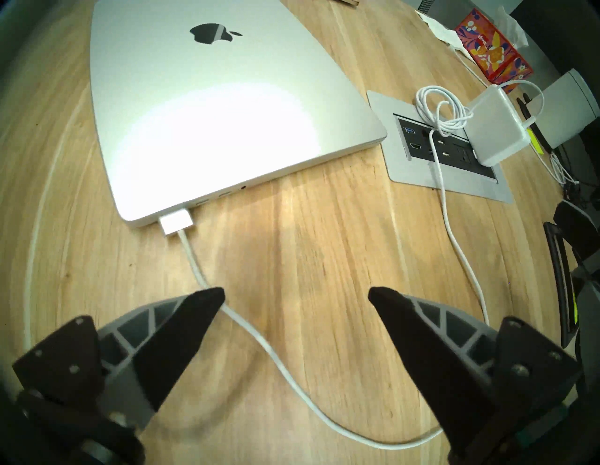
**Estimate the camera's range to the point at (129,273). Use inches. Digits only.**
4.8

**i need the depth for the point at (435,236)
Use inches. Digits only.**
8.3

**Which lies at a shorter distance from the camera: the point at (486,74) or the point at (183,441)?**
point at (183,441)

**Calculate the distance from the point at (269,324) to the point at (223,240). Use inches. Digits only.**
2.4

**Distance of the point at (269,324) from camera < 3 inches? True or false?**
false

